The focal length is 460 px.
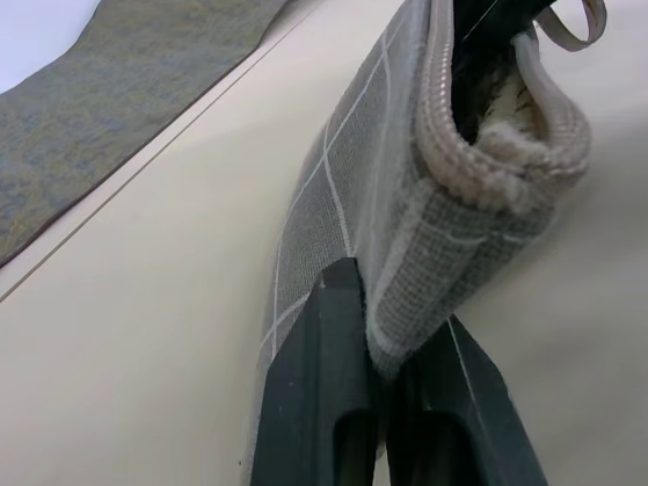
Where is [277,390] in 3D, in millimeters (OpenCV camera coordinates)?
(-6, 19, 61)

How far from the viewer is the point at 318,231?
0.414ft

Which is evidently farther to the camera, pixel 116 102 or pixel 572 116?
pixel 116 102

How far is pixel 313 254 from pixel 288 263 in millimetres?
21

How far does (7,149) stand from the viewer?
1.201 ft

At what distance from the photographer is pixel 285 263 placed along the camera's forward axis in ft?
0.48

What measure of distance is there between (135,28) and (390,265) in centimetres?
53.0

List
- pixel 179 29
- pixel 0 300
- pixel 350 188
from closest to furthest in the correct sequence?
1. pixel 350 188
2. pixel 0 300
3. pixel 179 29

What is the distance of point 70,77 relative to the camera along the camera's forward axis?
462 mm

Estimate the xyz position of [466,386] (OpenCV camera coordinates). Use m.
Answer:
(0.019, 0.019, 0.061)

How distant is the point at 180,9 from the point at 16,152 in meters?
0.22

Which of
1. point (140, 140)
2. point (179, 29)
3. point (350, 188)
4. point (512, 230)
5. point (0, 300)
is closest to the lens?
point (512, 230)

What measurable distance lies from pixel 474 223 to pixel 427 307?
13 mm

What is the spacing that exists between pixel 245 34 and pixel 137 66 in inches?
4.29

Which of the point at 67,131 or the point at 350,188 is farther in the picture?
the point at 67,131

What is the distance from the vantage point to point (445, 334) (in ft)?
0.22

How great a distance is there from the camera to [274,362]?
65 millimetres

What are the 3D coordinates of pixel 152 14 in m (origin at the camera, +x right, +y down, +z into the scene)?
(-0.182, -0.243, 0.488)

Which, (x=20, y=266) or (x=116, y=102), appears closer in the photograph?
(x=20, y=266)

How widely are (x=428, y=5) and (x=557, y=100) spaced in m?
0.04

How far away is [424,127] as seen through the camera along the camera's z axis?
0.06 m

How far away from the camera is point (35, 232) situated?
0.27 metres

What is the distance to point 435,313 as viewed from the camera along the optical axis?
0.06 m
